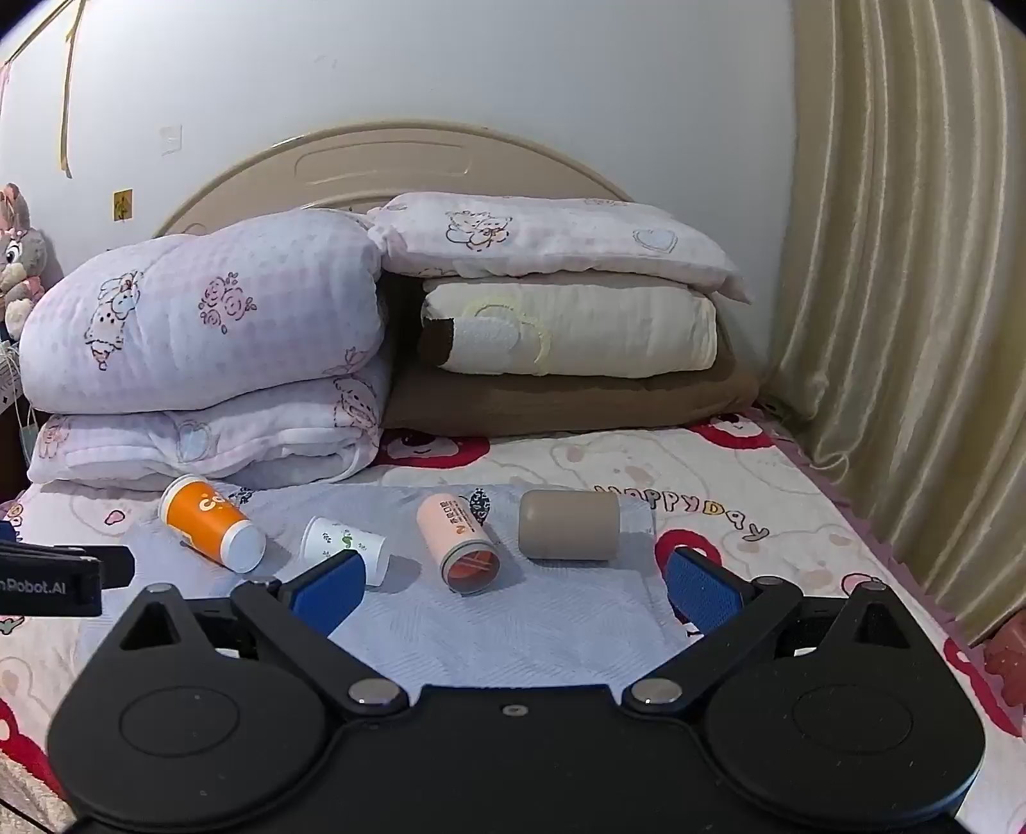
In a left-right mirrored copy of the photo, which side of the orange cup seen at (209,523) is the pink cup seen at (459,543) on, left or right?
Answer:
left
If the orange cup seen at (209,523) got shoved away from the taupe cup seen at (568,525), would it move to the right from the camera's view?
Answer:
no
